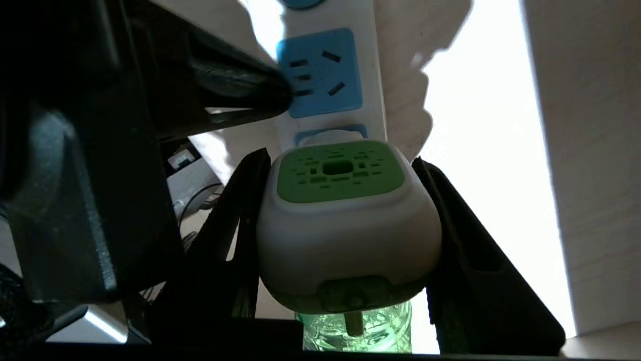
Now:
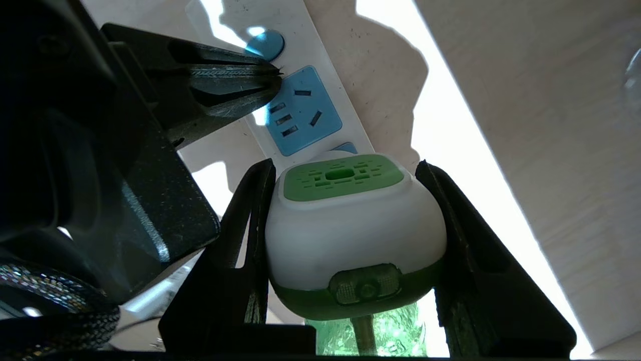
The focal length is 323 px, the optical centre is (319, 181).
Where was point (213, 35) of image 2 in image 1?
out of view
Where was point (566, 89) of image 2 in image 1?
out of view
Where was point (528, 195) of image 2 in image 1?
[565, 181]
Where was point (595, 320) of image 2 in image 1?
[591, 309]
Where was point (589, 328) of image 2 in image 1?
[583, 314]
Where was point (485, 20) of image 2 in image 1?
out of view
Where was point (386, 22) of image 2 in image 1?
out of view
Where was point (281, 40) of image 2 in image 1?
out of view
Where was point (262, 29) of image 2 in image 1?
out of view
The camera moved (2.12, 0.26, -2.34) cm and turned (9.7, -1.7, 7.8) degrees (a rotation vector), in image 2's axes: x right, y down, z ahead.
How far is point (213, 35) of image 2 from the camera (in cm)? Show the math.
In image 1: out of view, so can't triangulate
Depth by eye ≈ 20.1 cm
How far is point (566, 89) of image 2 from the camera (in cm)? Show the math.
In image 1: out of view, so can't triangulate
Depth by eye ≈ 20.4 cm
